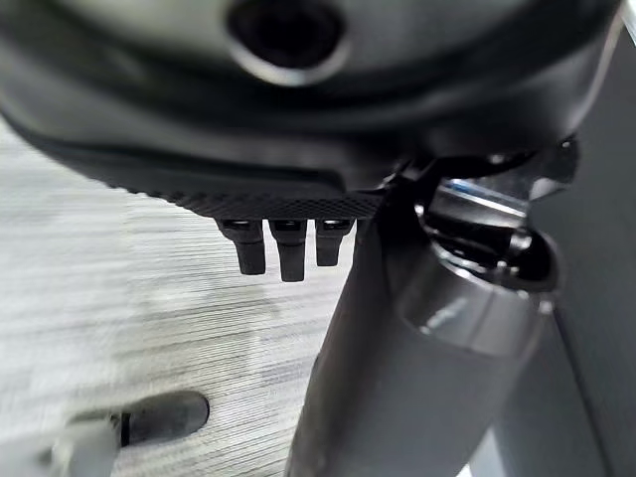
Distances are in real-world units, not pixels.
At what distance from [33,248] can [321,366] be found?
24.33 inches

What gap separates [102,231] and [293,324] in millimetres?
375

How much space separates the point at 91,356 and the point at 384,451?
1.895ft

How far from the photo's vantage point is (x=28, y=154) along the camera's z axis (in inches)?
20.06

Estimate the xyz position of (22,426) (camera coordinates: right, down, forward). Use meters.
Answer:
(-0.463, 0.265, 0.438)

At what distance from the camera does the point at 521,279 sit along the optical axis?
0.222 ft

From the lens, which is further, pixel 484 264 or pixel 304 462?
pixel 304 462

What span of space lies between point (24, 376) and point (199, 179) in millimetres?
619

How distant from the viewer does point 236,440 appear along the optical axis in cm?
52.9

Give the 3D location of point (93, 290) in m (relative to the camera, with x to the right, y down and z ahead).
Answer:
(-0.396, 0.068, 0.501)

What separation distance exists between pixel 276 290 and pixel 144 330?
232 mm

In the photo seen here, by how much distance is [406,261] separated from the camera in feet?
0.232

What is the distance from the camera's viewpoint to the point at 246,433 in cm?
53.7

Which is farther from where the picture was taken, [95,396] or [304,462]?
[95,396]

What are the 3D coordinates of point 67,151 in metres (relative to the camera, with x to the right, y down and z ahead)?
(-0.052, -0.019, 0.058)

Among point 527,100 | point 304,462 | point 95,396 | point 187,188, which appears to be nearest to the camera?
point 527,100

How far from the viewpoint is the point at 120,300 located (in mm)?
510

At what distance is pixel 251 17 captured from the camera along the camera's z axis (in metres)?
0.042

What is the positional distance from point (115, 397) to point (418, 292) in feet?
1.967

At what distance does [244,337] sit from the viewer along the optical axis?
56.4 centimetres

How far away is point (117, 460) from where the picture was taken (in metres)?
0.461

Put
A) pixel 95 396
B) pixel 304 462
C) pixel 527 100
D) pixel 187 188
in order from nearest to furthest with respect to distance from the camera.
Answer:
pixel 527 100
pixel 187 188
pixel 304 462
pixel 95 396

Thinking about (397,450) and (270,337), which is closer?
(397,450)
